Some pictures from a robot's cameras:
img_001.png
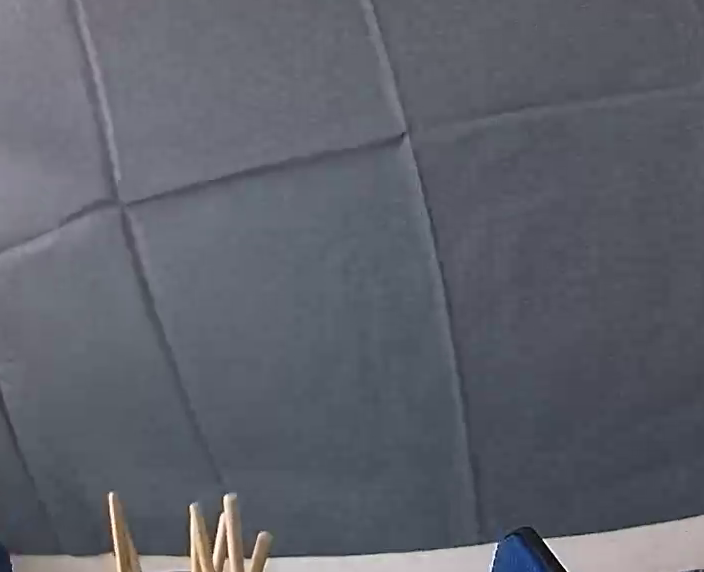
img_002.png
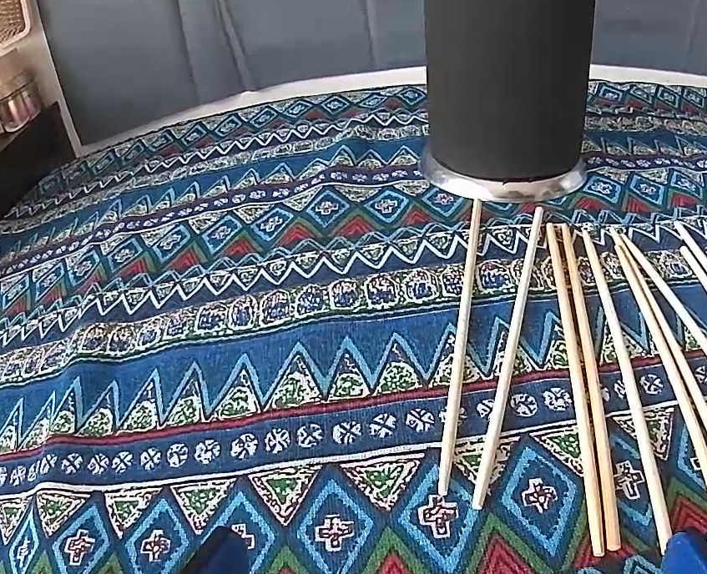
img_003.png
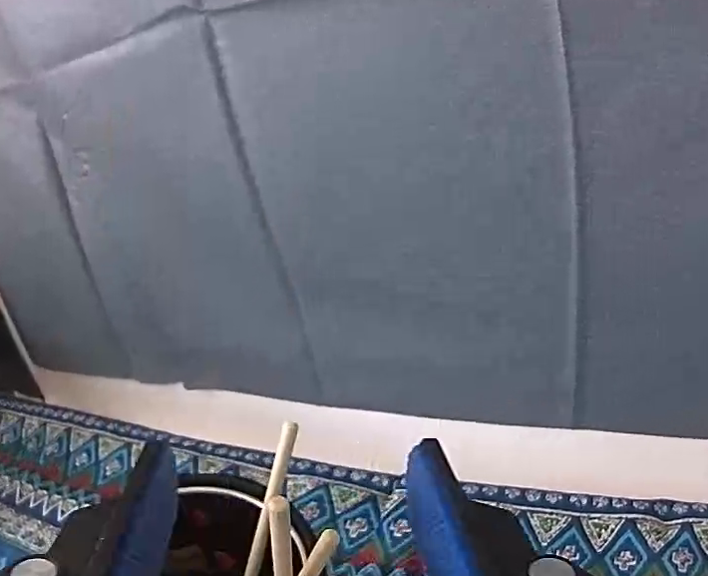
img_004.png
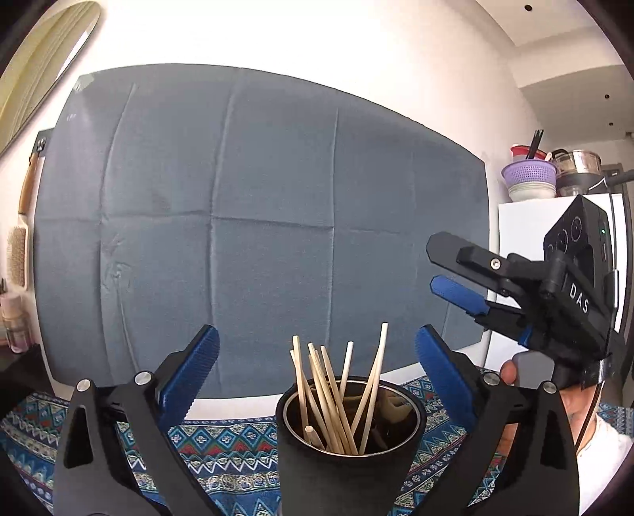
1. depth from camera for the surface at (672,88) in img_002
479 mm
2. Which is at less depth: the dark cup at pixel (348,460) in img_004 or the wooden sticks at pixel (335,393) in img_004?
the dark cup
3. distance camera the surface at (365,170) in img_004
452 mm
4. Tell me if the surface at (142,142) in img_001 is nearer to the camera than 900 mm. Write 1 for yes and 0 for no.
1
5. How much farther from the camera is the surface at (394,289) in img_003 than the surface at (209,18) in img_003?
57 mm
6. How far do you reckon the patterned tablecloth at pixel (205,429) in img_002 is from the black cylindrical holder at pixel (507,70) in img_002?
245 mm
